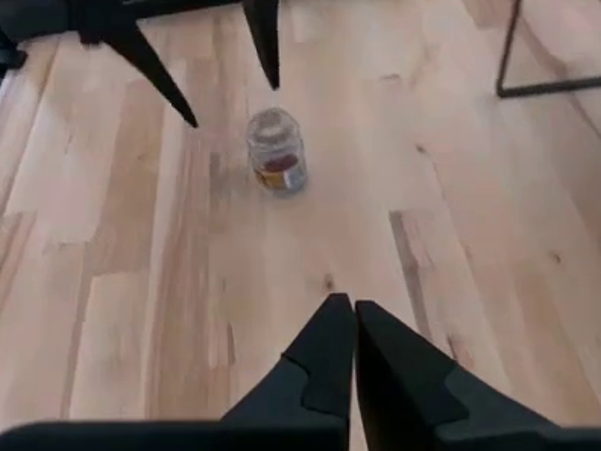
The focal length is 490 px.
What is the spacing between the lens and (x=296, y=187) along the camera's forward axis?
1.253 feet

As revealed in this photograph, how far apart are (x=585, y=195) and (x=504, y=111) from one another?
101mm

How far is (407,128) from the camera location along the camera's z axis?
0.414 metres

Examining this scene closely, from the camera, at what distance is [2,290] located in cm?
36.5

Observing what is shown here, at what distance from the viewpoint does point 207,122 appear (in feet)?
1.473

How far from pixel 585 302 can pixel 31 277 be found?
0.386m

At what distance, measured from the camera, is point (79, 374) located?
318mm

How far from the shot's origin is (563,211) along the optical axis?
1.134 ft

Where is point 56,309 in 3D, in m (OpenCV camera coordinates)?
(-0.173, 0.060, 0.349)

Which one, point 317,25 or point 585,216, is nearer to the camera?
point 585,216

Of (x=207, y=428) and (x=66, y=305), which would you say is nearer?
(x=207, y=428)

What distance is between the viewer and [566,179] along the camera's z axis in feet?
1.186

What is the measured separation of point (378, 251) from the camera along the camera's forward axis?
345 mm

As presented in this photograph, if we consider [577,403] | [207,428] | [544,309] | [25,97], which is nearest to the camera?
[207,428]

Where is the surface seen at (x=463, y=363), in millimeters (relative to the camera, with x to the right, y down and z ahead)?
(98, 83, 290)

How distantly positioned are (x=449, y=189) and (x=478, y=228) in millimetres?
41

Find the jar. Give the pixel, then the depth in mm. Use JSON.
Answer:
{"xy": [276, 152], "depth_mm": 350}

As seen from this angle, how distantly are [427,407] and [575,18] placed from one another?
534 mm
